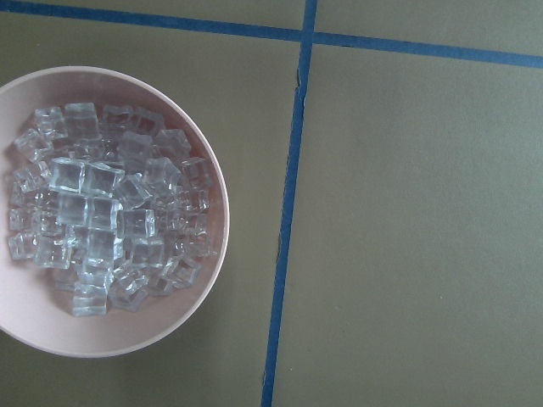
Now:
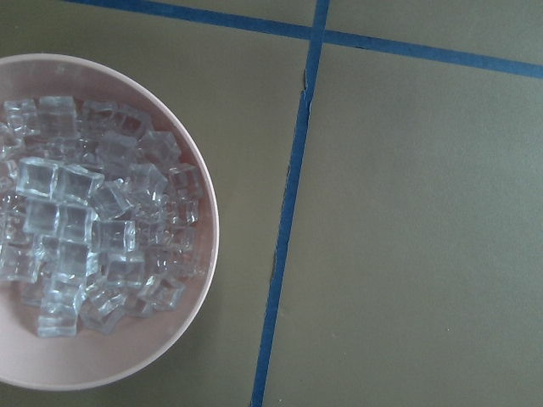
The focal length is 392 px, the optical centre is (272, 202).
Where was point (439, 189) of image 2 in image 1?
[426, 170]
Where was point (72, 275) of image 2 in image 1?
[101, 260]
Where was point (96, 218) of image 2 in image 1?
[120, 208]
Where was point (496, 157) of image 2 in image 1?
[476, 138]
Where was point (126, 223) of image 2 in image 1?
[147, 211]
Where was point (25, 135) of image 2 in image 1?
[54, 138]
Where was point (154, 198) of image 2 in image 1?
[170, 188]
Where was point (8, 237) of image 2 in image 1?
[43, 229]
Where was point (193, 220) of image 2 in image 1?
[205, 207]
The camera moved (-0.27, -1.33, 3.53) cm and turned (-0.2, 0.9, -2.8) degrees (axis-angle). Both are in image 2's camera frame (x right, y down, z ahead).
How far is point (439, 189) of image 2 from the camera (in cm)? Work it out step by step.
Match in image 1: (426, 170)
Lens distortion: small
With the camera's turn undone = (426, 170) rotated by (0.2, -0.9, 2.8) degrees = (420, 176)
Disparity in x = 420 - 439 = -19 px
Pixels from centre = 420 - 272 = 148 px
Depth = (focal length · move right - pixels from centre · move ahead) / disparity = (392 · (-0.27) - 148 · 3.53) / (-19) = (-105.84 - 522.44) / (-19) = -628.28 / (-19) = 33.1 cm
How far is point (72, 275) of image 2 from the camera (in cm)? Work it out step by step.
Match in image 1: (101, 260)
Lens distortion: small
With the camera's turn undone = (101, 260) rotated by (0.2, -0.9, 2.8) degrees = (91, 250)
Disparity in y = 250 - 275 = -25 px
Pixels from centre = 250 - 202 = 48 px
Depth = (focal length · move down - pixels from centre · move ahead) / disparity = (392 · (-1.33) - 48 · 3.53) / (-25) = (-521.36 - 169.44) / (-25) = -690.8 / (-25) = 27.6 cm
